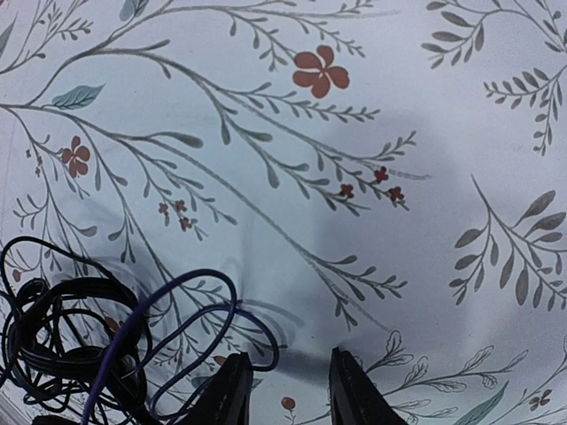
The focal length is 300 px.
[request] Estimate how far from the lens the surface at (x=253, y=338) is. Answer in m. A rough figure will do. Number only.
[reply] 0.10
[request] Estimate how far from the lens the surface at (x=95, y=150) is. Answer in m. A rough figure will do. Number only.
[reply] 0.09
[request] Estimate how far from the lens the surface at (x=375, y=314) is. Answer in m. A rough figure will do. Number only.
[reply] 0.09
